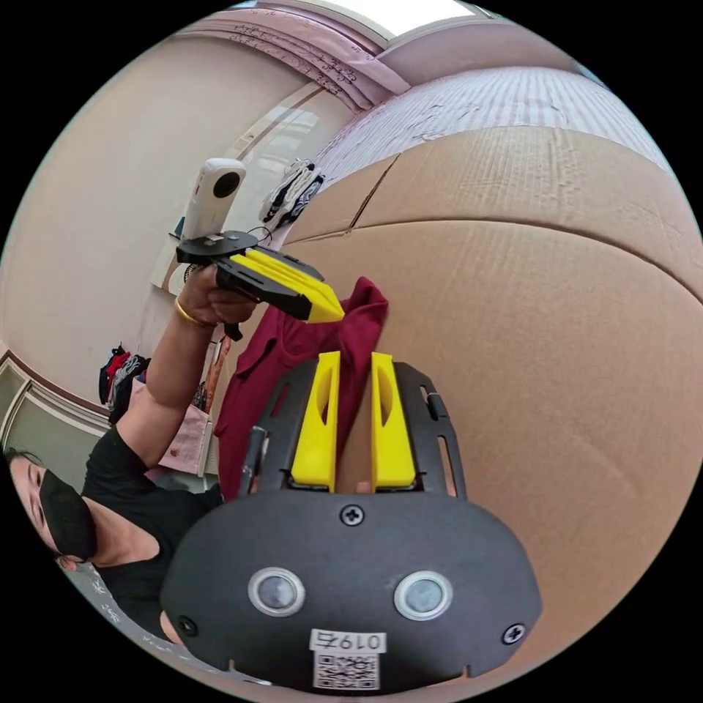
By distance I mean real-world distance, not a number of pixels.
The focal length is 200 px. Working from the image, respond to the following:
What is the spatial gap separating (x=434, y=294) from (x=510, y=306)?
9.4 cm

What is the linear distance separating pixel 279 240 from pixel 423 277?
1104 mm

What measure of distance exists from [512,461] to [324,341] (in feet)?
1.022

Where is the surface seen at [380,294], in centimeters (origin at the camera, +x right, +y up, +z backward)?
(3.9, 8.7, -27.7)

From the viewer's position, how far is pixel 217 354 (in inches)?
56.73

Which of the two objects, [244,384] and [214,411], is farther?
[214,411]

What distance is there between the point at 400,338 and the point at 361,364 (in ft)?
0.193

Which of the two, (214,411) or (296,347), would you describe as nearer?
(296,347)

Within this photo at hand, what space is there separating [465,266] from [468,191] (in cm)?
15.9

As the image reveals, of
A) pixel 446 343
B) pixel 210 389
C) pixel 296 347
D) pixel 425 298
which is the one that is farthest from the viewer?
pixel 210 389

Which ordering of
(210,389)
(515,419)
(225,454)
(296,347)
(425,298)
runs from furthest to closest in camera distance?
(210,389), (225,454), (296,347), (425,298), (515,419)

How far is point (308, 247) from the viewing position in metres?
0.614

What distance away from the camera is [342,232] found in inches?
18.54

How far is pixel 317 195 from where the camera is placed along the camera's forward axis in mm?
832

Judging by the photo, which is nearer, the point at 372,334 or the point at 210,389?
the point at 372,334

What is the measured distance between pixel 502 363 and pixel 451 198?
281 millimetres

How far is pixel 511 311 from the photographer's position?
0.536 ft

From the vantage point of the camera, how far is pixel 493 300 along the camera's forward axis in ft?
0.587

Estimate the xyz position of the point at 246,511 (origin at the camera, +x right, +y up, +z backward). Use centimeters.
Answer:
(-3.0, -4.3, -4.3)

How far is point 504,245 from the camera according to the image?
179 mm

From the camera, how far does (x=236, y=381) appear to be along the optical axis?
2.157 feet

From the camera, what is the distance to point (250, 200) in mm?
1319

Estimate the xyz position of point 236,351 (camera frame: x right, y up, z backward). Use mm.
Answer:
(-523, 27, -840)
